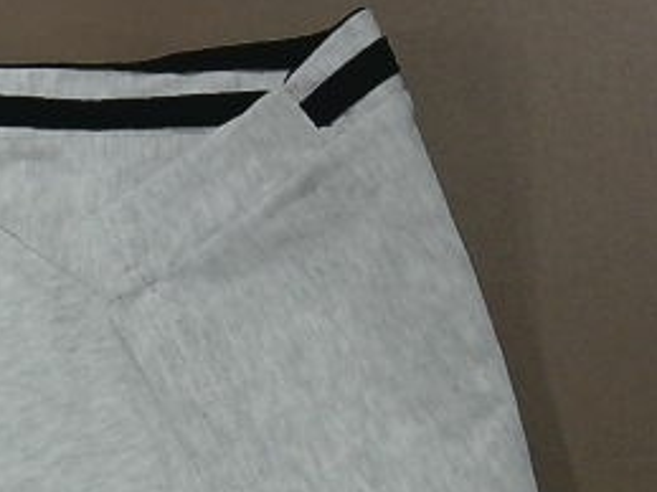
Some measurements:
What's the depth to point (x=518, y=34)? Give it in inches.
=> About 14.9 in.
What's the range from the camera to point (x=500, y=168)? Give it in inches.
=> Estimated at 14.5 in.
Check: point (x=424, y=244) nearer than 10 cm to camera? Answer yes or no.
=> no
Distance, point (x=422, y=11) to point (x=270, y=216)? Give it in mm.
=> Roughly 85 mm in a straight line.
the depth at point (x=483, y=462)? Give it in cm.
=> About 33.7 cm.
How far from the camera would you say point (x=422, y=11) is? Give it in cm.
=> Its depth is about 39.2 cm.
